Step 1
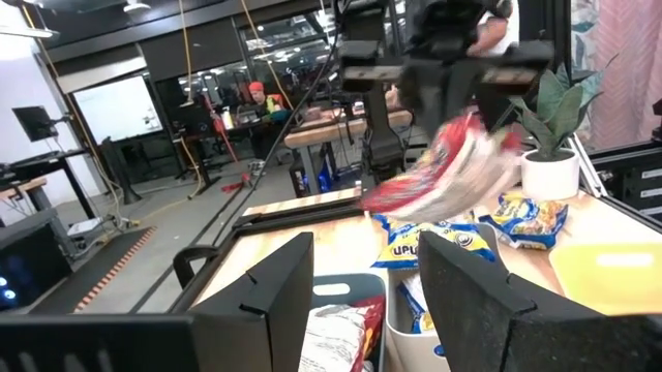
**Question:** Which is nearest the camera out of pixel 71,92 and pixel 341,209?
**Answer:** pixel 341,209

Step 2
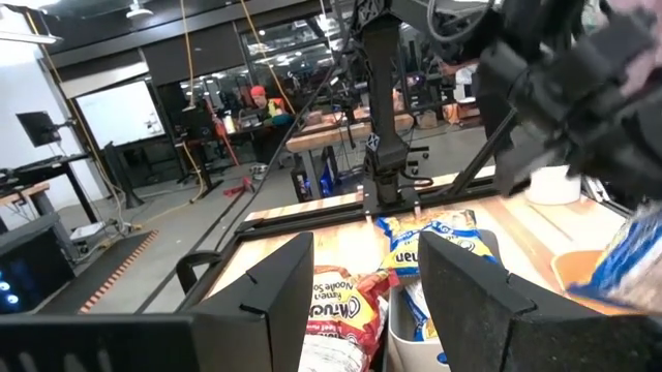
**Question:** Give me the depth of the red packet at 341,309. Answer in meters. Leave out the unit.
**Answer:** 0.33

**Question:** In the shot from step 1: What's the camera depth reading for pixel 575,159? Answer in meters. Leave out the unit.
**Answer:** 0.62

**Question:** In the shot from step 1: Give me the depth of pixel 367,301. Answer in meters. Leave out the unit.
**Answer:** 0.39

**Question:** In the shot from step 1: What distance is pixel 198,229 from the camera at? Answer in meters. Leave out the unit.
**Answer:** 3.38

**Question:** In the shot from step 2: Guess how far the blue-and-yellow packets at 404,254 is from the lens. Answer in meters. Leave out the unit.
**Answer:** 0.38

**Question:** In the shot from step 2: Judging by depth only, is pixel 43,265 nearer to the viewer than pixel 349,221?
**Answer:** Nope

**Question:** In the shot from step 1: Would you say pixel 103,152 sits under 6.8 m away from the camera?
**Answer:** Yep

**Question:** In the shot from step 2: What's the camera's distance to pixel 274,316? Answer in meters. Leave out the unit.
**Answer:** 0.06

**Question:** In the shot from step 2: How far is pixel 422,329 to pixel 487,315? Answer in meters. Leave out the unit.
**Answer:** 0.31

